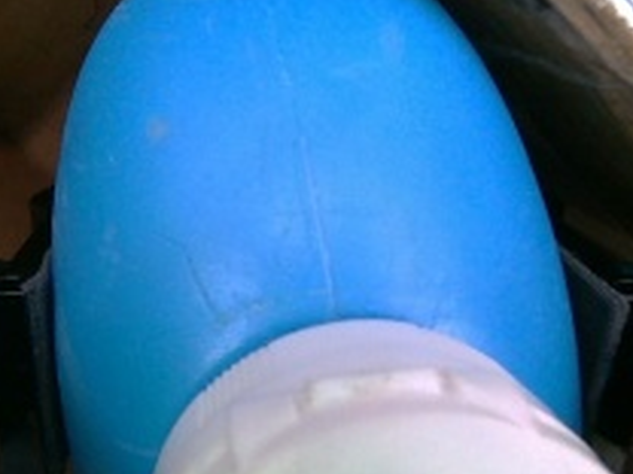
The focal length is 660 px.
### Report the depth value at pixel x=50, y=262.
Around 3.3 in

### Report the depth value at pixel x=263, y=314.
Around 2.7 in

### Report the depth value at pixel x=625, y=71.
Around 2.6 in

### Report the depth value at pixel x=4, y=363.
Around 3.0 in

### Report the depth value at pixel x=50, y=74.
Around 8.0 in

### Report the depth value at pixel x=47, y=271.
Around 3.3 in

